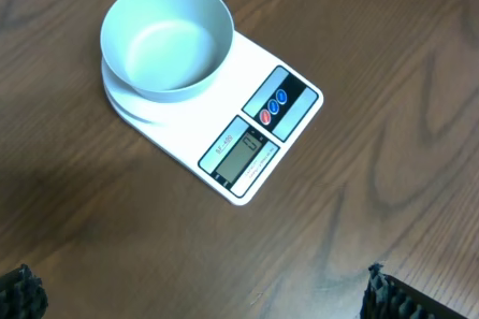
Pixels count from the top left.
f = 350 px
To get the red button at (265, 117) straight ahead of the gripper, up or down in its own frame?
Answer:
Down.
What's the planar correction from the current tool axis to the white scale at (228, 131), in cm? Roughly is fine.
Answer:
2cm to the right, 5cm down.
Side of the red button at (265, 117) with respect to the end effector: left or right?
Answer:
Right.
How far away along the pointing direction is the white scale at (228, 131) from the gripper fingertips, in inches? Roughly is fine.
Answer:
10in.
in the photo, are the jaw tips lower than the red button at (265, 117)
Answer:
Yes.
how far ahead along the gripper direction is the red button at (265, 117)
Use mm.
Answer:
271mm.
